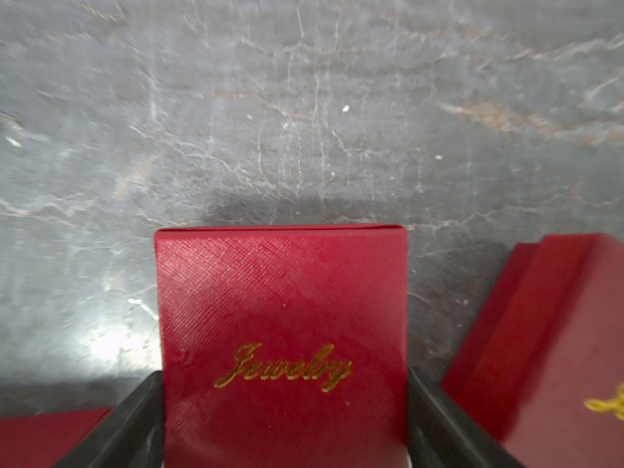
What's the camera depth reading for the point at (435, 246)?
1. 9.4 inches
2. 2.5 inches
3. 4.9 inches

3

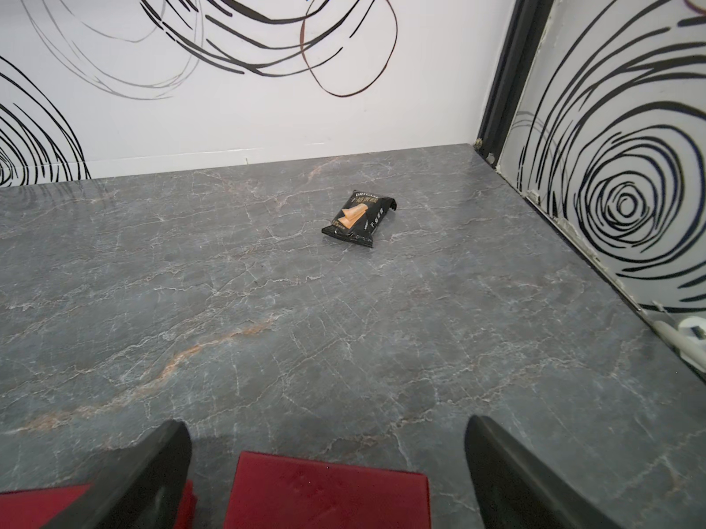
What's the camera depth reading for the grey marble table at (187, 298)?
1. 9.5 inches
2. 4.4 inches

1

